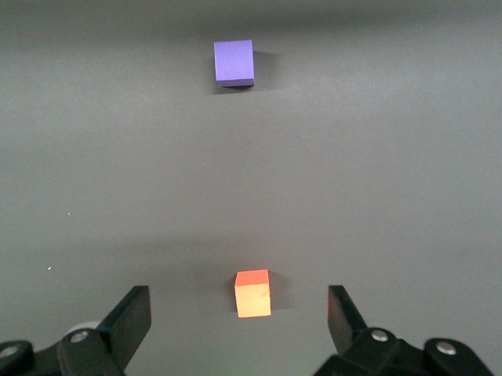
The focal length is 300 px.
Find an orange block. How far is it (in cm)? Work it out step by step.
Position in the image: (252, 294)
Endpoints: (250, 270), (254, 316)
Size in the image = √((254 − 250)² + (316 − 270)²) = 46 px
True size ≈ 8.3 cm
Depth = focal length × true size ÷ size in the image = 300 × 8.3 ÷ 46 = 54.1 cm
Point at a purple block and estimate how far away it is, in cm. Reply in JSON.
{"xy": [234, 62], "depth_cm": 48.4}
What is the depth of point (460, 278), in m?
0.580
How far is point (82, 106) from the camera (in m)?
0.559
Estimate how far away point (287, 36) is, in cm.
52.7
